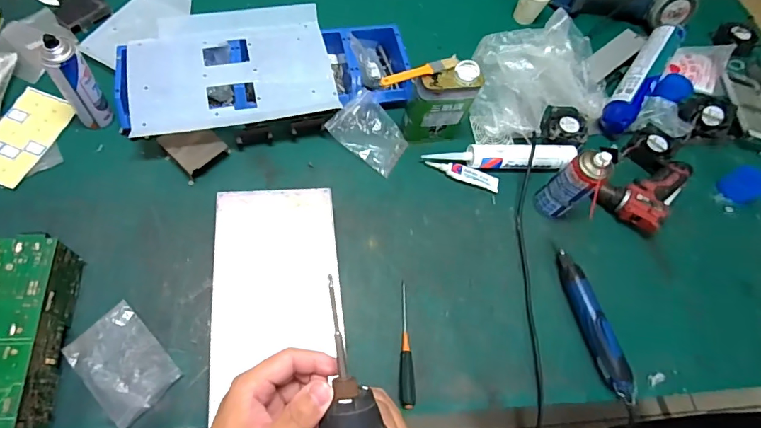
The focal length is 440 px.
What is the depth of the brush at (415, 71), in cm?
81.0
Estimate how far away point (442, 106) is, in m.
0.848
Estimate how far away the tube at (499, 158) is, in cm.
91.6
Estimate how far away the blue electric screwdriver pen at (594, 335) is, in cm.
77.7
